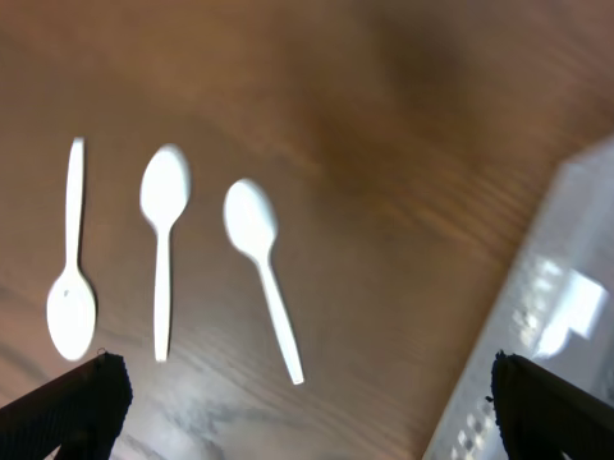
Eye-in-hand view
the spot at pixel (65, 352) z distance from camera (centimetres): 32.3
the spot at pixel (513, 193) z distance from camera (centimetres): 35.4
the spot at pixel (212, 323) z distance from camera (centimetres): 33.2
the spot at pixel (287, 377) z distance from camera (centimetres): 33.1
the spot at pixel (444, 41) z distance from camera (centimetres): 36.3
